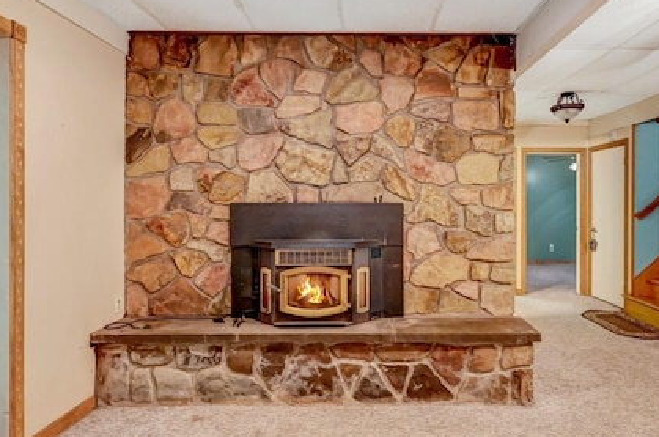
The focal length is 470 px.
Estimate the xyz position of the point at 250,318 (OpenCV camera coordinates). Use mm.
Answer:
(-515, 669, 3255)

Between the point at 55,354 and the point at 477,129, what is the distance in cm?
288

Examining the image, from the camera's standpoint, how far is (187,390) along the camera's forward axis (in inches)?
118

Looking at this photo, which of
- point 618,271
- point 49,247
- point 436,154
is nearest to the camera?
point 49,247

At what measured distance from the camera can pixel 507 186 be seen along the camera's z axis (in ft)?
10.4

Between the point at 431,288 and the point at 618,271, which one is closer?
the point at 431,288

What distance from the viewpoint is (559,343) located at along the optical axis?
4025 mm

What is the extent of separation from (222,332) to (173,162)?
4.05 feet

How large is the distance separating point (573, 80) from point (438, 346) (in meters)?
2.61

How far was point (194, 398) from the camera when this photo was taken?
3.00 m

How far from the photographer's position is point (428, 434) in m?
2.50

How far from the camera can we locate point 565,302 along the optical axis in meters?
5.66

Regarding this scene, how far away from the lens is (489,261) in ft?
10.5

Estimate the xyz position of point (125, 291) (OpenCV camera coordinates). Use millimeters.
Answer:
(-1382, 494, 3381)

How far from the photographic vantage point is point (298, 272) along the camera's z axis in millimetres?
3014

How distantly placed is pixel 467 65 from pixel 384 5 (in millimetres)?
817

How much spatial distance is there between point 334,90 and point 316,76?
6.2 inches

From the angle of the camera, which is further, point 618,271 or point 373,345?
point 618,271

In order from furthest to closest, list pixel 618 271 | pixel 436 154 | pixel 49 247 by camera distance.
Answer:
pixel 618 271, pixel 436 154, pixel 49 247

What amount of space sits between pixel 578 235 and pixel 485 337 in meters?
4.11

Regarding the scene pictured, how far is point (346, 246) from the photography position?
3001 mm

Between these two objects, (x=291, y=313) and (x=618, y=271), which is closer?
(x=291, y=313)

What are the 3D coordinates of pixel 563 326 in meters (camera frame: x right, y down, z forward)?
(2.39, 1.09, 4.59)
